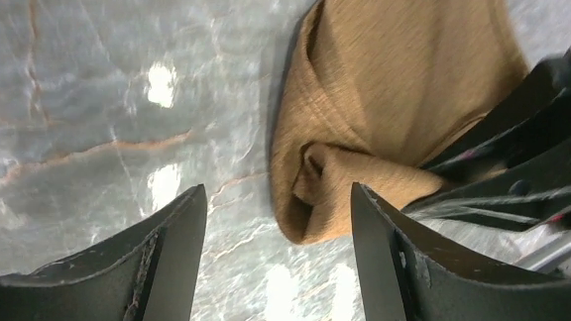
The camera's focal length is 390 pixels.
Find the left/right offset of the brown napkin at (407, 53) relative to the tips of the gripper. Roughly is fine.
right 0.08 m
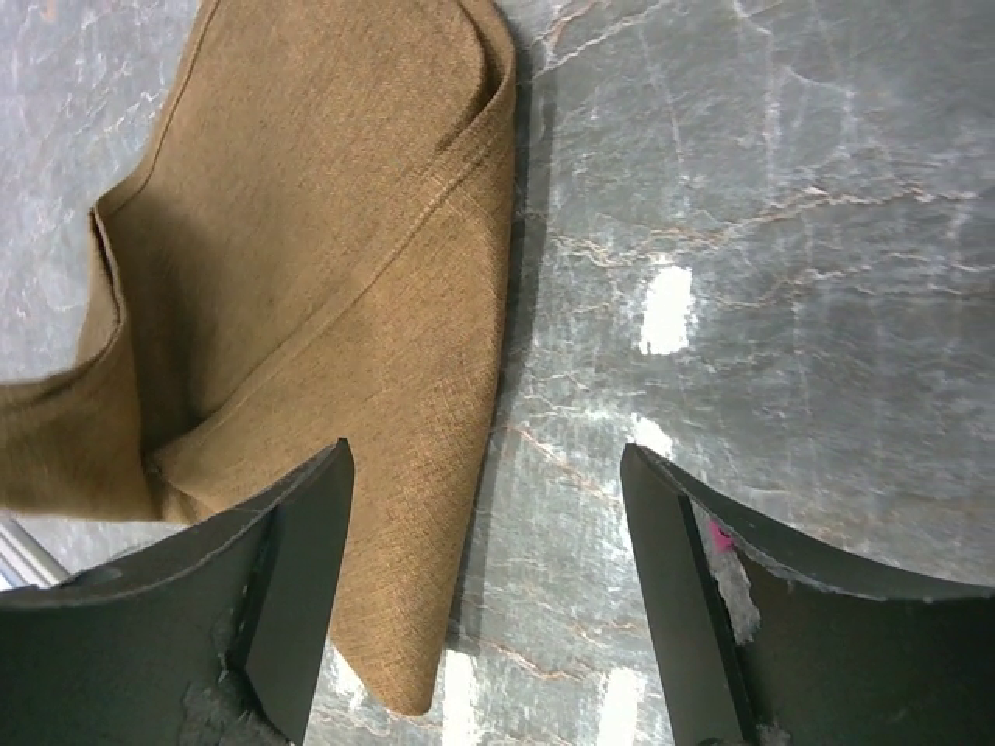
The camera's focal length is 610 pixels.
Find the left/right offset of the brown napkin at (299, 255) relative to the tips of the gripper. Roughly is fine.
left 0.08 m
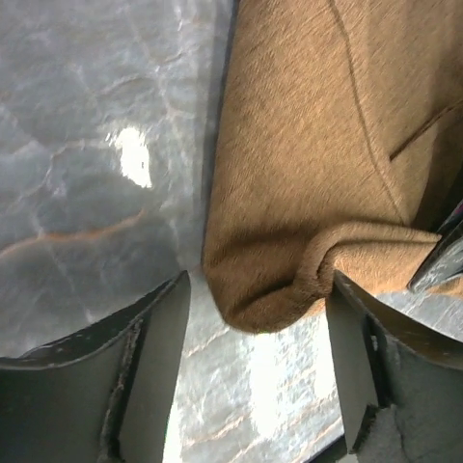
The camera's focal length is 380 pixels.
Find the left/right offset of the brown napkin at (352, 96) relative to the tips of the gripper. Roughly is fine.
right 0.04 m
